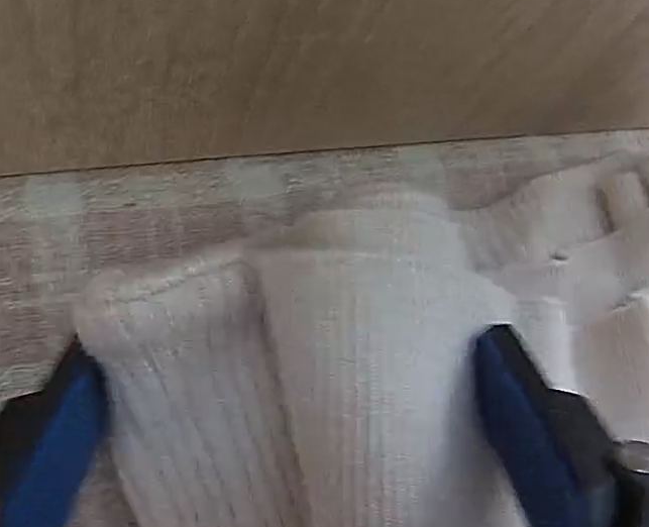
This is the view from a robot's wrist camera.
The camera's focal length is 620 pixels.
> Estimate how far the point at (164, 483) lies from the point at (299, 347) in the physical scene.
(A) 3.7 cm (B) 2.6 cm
(A) 3.7 cm
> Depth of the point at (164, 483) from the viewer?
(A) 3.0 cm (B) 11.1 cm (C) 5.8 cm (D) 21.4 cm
(B) 11.1 cm
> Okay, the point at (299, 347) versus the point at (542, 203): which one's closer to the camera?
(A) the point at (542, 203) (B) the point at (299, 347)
(B) the point at (299, 347)
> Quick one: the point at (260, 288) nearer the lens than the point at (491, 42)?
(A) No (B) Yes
(B) Yes
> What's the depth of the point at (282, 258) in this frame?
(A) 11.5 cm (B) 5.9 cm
(A) 11.5 cm
